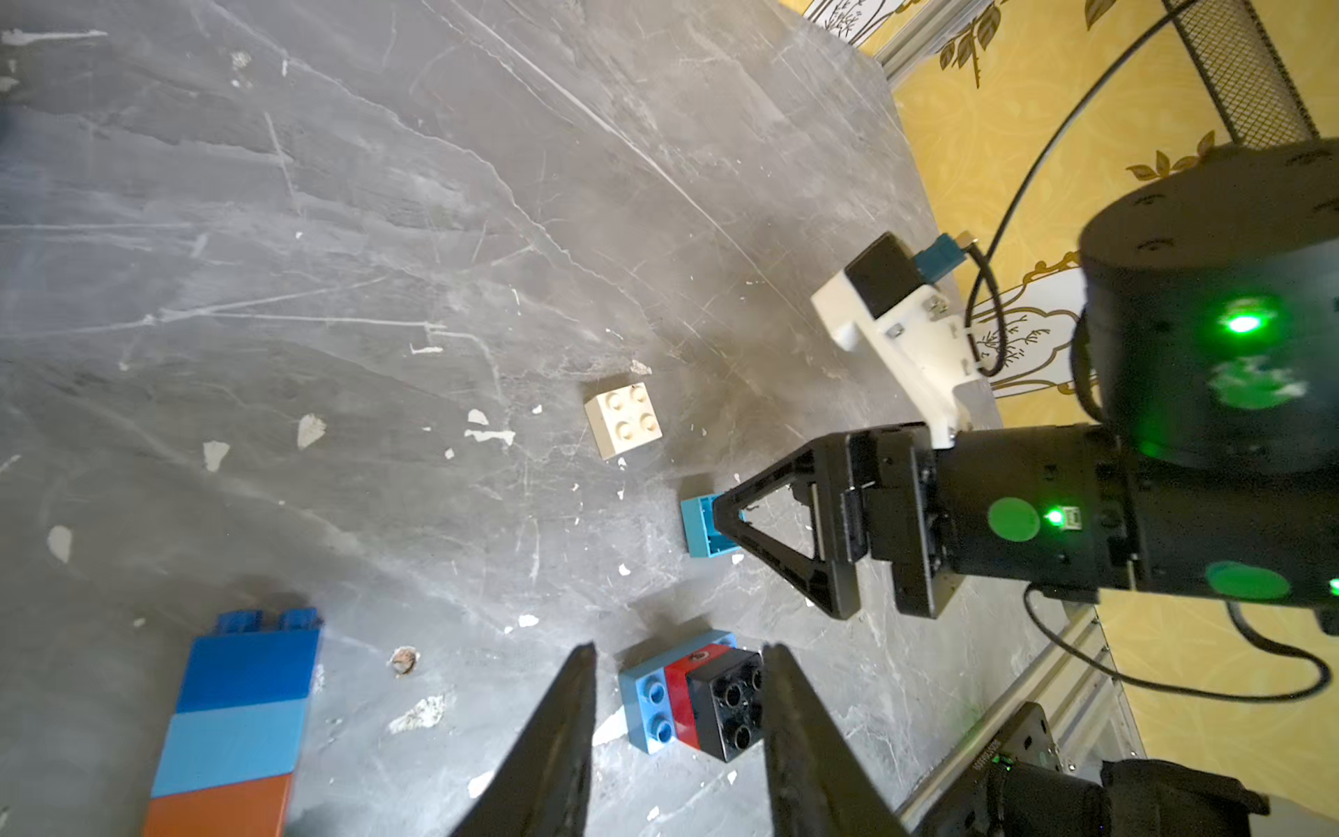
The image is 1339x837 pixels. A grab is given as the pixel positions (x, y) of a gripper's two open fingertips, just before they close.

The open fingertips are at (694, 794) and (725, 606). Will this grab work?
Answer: Yes

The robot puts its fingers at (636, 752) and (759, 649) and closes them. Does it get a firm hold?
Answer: Yes

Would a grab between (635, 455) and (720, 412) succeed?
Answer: No

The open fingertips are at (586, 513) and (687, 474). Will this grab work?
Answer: No

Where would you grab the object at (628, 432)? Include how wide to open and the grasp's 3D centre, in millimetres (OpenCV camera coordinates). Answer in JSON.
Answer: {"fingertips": [[566, 457], [664, 399]], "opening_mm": 73, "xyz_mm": [-30, 11, 267]}

